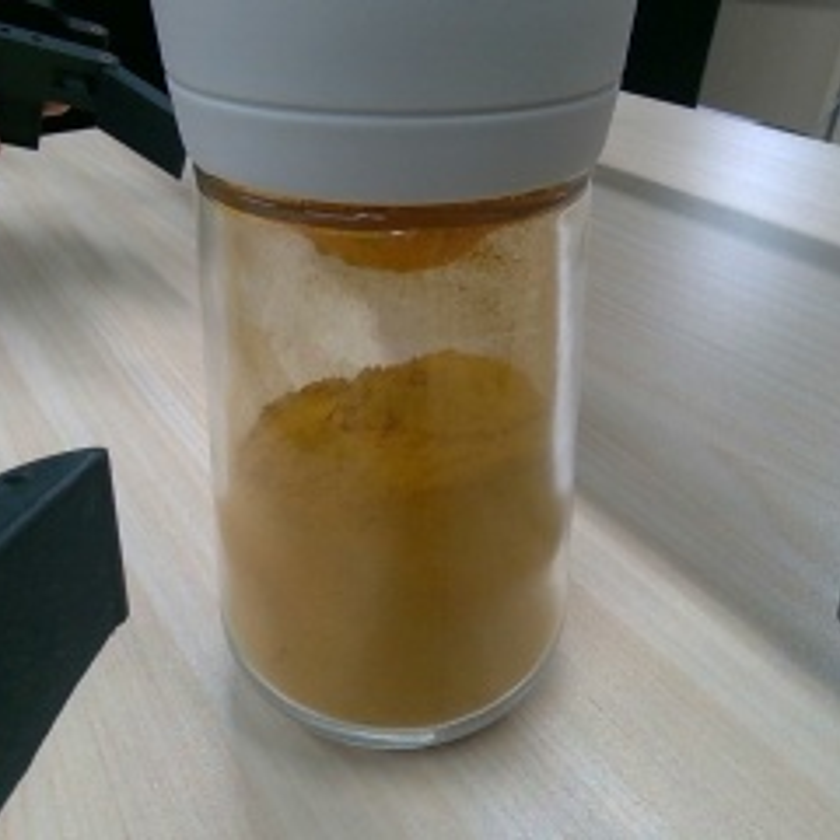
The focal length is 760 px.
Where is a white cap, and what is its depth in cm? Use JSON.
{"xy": [397, 68], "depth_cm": 9.1}
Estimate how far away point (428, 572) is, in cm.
13.1
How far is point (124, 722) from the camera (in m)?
0.160
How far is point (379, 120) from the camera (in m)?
0.094
